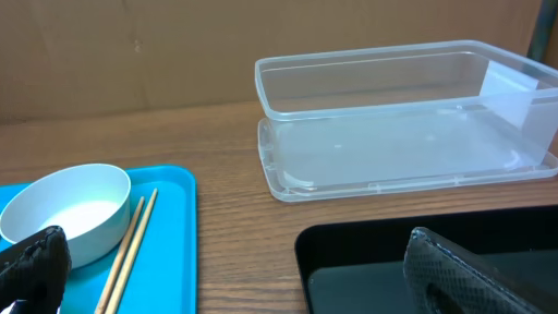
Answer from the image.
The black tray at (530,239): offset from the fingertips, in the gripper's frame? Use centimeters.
Right 24.8 centimeters, down 14.6 centimeters and forward 15.6 centimeters
